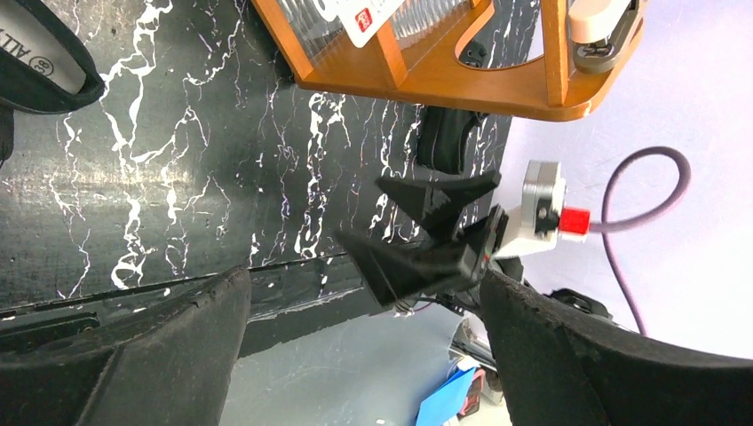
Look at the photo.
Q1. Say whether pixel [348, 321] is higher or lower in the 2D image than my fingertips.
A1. lower

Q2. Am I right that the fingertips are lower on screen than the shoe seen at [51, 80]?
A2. yes

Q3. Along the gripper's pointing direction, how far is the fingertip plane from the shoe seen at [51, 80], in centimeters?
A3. 13.7 cm

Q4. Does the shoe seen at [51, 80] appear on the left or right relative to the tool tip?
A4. left

